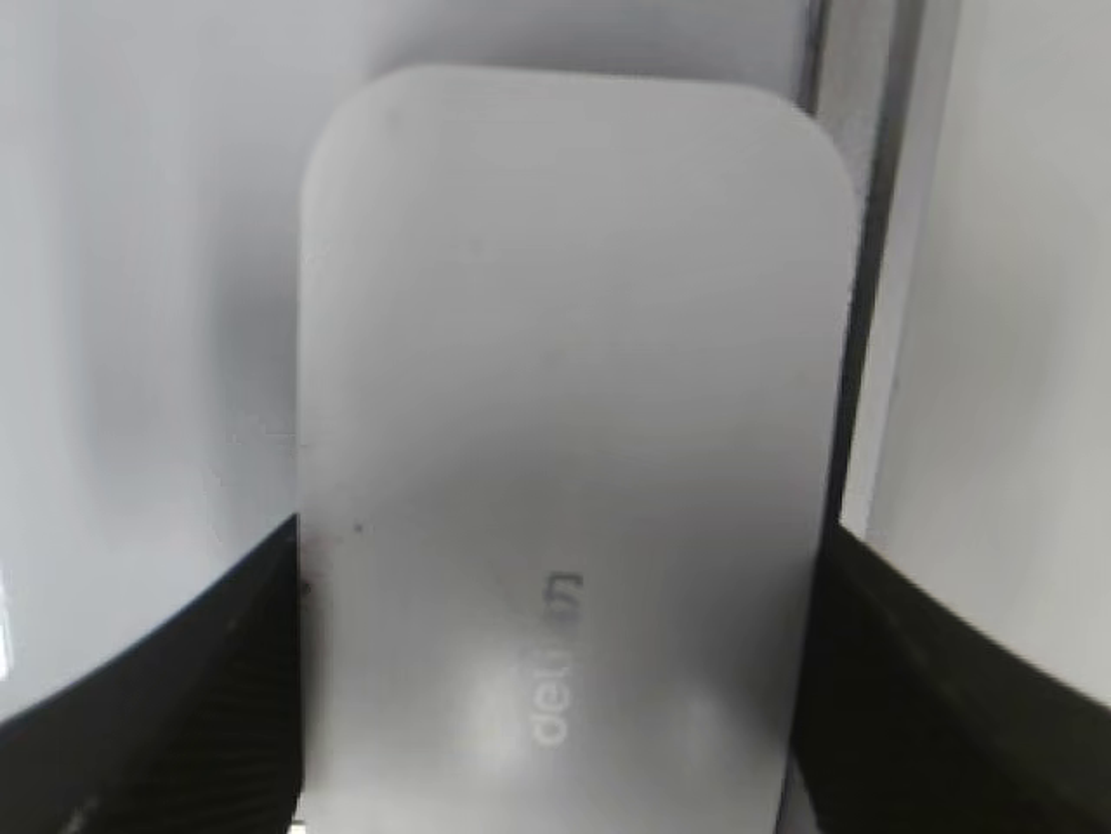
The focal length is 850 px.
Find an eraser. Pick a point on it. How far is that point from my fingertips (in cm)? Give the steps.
Where the fingertips would meet: at (551, 564), depth ≈ 12.1 cm
Eraser: at (571, 435), depth ≈ 9.4 cm
Ahead = object depth − fingertip depth = 9.4 − 12.1 = -2.7 cm
Right of the fingertips ≈ 0.3 cm
Down from the fingertips ≈ -2.0 cm
Straight-line distance = √(ahead² + right² + down²) = √((-2.7)² + 0.3² + (-2.0)²) = 3.4 cm
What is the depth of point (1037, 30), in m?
0.12
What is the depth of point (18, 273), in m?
0.13
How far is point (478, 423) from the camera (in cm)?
9.3
